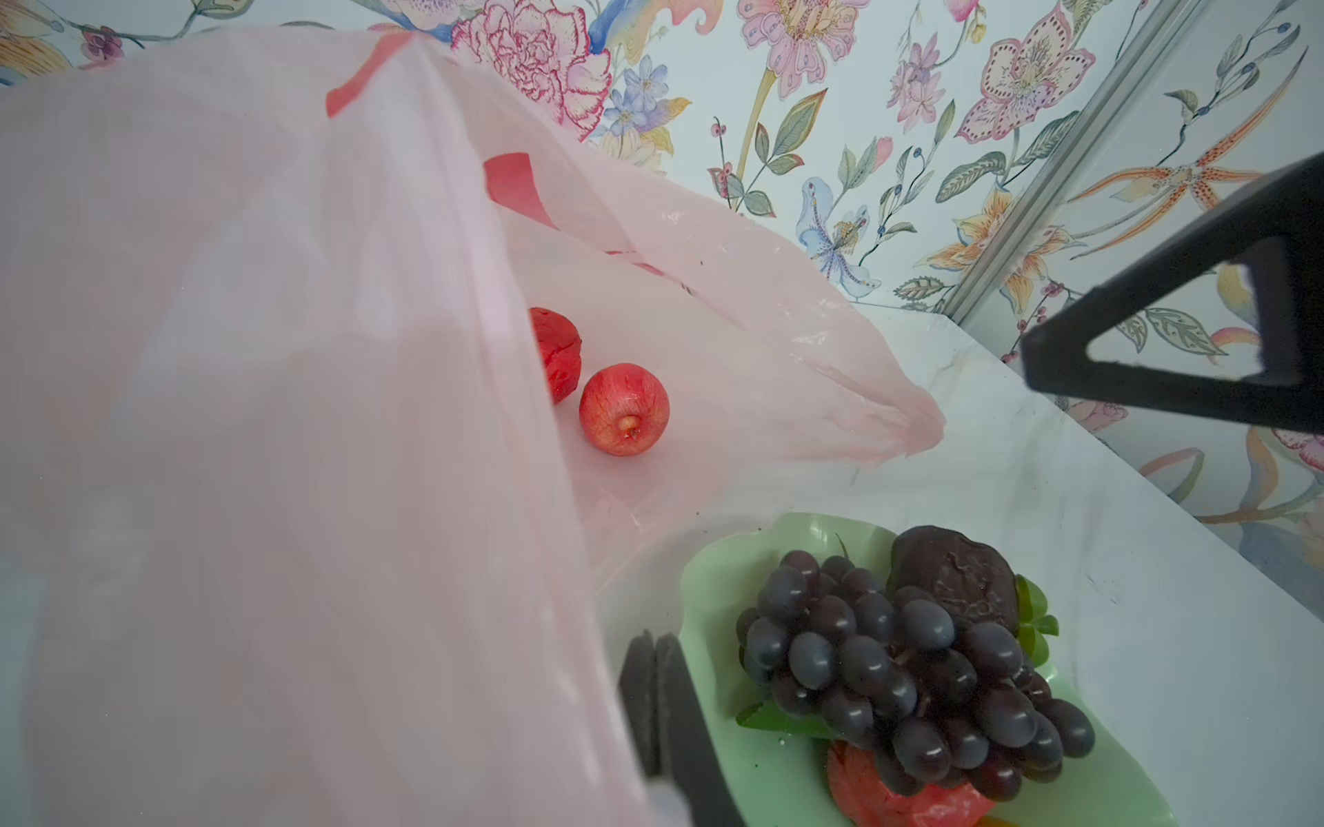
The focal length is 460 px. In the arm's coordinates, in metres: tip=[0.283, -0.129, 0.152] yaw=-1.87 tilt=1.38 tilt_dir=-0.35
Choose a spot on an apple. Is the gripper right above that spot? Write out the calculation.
Apple: pixel (623, 409)
Going straight down, the gripper lands: below the image
Gap right in the image ≈ 0.008 m
Gap up in the image ≈ 0.195 m
Image right, in the arm's axes = (cos(yaw), sin(yaw)) = (cos(-1.87), sin(-1.87)) = (-0.295, -0.956)
Image up, in the arm's axes = (-sin(yaw), cos(yaw)) = (0.956, -0.295)
Move = gap right × image right + gap up × image up = 0.008 × (-0.295, -0.956) + 0.195 × (0.956, -0.295) = (0.184, -0.065) m
New position = tip + move = (0.283, -0.129) + (0.184, -0.065) = (0.467, -0.194) m
Distance to move = √(0.184² + (-0.065)²) = 0.195 m
Lined up (within 0.02 m)? 0.195 ≥ 0.02, so no
